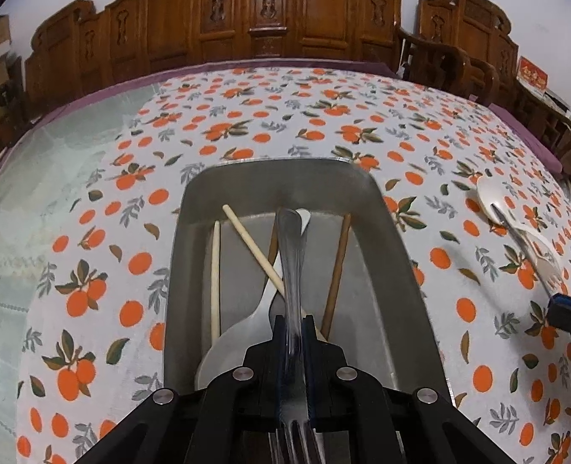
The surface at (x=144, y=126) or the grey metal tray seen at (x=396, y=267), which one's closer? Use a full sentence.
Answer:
Comparing the grey metal tray seen at (x=396, y=267) with the surface at (x=144, y=126), the nearer to the camera is the grey metal tray seen at (x=396, y=267).
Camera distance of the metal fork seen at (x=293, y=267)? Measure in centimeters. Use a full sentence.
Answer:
The range from the camera to the metal fork seen at (x=293, y=267) is 14.4 centimeters.
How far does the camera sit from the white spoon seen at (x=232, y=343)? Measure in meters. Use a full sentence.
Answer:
From the viewpoint of this photo, the white spoon seen at (x=232, y=343) is 0.137 meters away.
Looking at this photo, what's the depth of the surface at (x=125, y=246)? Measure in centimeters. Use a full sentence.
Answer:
The distance between the lens and the surface at (x=125, y=246) is 19.2 centimeters.
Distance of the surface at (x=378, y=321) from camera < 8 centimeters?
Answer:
no
